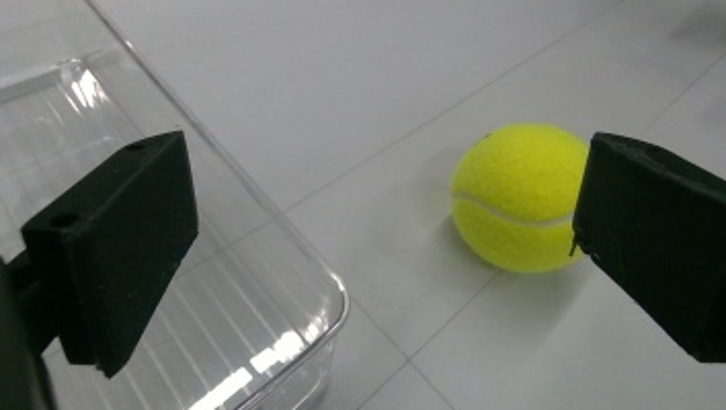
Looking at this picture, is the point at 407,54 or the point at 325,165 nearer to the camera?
the point at 325,165

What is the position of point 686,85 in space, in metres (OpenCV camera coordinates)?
(0.238, -0.089, 0.327)

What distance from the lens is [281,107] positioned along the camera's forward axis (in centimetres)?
26.0

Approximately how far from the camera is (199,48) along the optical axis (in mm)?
285

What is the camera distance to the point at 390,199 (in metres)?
0.23

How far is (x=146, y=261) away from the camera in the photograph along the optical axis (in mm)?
77

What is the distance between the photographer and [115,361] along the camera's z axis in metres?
0.07

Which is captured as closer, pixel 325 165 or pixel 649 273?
pixel 649 273

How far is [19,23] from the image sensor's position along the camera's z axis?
0.28 meters

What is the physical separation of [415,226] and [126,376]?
0.455 feet

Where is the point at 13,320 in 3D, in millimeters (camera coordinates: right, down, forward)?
(-42, 14, 53)

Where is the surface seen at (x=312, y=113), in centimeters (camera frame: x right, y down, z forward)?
(-3.0, -5.4, 26.0)

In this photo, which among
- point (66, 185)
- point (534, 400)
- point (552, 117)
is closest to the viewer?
point (534, 400)

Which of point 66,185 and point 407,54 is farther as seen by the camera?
point 407,54

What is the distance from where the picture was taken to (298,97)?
268mm

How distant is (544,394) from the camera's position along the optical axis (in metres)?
0.18

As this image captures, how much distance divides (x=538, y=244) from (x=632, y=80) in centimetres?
21.9

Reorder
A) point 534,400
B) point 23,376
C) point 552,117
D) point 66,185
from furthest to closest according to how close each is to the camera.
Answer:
1. point 552,117
2. point 66,185
3. point 534,400
4. point 23,376

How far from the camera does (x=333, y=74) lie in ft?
0.93

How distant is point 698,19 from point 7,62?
53.7 centimetres

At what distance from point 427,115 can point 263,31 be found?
13.1cm

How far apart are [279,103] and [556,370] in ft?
0.65

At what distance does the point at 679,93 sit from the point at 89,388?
394 mm
